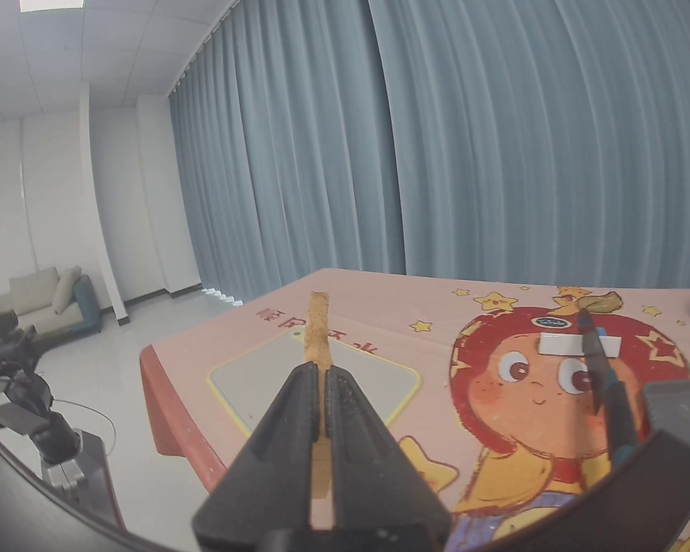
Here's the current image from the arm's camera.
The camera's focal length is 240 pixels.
<question>What depth does the camera see the spot at [118, 177] at?
a. 4.80 m
b. 2.32 m</question>
<answer>b</answer>
<question>How far back from the lens is the spot at [221, 225]?
a. 3.89 m
b. 2.28 m
c. 1.34 m
d. 0.79 m</question>
<answer>b</answer>
<question>Which is further into the scene, the spot at [146, 46] or the spot at [124, 104]?
a. the spot at [146, 46]
b. the spot at [124, 104]</question>
<answer>b</answer>
<question>If I'm looking through this camera, how far away is the spot at [289, 199]?
a. 1.56 m
b. 3.11 m
c. 6.17 m</question>
<answer>a</answer>
